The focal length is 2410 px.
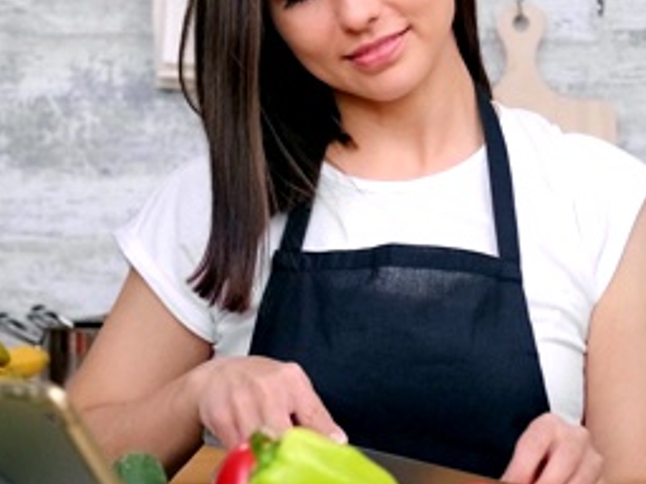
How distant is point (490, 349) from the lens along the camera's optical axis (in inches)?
92.3

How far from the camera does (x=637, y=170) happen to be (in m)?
2.43

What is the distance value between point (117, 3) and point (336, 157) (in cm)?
112

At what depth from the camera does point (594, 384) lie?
234cm

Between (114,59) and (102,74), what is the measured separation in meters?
0.03

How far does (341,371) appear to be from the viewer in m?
2.35

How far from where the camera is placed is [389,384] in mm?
2341

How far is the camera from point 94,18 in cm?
350

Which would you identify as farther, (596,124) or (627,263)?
(596,124)

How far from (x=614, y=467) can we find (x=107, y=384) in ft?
1.74

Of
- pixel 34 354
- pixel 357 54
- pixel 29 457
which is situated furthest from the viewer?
pixel 34 354

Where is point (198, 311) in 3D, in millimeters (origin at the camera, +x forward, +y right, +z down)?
(2474, -128, 71)

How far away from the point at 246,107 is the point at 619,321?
1.38ft

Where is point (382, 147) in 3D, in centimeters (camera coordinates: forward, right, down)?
(244, 6, -10)

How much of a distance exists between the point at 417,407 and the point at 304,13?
0.40 m

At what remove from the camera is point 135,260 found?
8.14 ft

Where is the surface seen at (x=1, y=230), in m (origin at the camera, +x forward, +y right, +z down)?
(3.50, -0.47, -0.02)

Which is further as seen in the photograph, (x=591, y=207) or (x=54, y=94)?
(x=54, y=94)

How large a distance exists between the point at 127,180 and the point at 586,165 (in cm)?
121

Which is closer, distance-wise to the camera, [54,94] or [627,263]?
[627,263]

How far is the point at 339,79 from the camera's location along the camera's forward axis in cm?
228

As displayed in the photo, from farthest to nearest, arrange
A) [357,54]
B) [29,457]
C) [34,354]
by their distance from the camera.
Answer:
[34,354], [357,54], [29,457]

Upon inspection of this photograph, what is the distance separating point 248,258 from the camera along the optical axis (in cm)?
238
